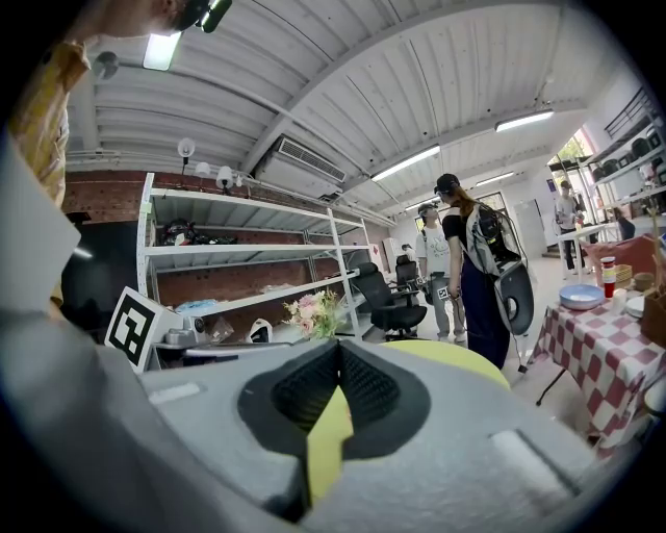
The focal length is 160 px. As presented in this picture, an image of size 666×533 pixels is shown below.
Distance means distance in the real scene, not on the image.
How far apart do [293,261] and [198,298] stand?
1.443 metres

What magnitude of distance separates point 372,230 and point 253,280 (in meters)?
4.570

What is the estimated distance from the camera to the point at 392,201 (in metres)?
4.793

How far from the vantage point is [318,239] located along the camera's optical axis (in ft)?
9.995

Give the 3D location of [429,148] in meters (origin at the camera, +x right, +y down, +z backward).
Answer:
(1.539, -1.882, -1.997)

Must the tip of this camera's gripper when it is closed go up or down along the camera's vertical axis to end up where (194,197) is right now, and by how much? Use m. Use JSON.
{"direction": "up", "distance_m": 0.582}

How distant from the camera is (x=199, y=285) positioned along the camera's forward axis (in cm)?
137.5

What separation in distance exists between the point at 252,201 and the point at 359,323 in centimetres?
253.6

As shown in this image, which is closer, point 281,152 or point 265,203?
point 265,203

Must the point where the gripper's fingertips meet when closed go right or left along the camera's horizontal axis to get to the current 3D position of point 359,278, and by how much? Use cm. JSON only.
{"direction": "right", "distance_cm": 32.7}

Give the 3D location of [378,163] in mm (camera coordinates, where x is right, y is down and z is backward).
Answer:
(902, -2072, -2890)

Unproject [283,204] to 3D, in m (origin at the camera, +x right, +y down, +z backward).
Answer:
(-0.900, -1.039, -2.595)

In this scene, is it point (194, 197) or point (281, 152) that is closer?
point (194, 197)

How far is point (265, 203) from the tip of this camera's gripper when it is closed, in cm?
168.9

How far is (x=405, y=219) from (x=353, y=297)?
4460 mm

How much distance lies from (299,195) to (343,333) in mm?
2551

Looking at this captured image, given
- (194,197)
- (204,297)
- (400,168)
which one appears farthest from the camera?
(400,168)

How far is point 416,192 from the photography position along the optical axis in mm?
4290

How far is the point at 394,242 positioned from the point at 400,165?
12.015ft

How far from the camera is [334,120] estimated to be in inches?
67.23

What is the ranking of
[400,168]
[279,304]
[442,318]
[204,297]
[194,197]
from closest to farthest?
[194,197] < [204,297] < [442,318] < [279,304] < [400,168]

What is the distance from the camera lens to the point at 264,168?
6.297ft

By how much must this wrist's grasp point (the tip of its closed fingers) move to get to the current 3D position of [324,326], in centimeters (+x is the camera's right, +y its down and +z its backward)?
(-2.5, 13.7, -35.0)

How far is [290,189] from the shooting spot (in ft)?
8.650

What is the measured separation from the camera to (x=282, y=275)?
226.8 cm

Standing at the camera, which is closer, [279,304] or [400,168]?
[279,304]

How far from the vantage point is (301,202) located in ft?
9.692
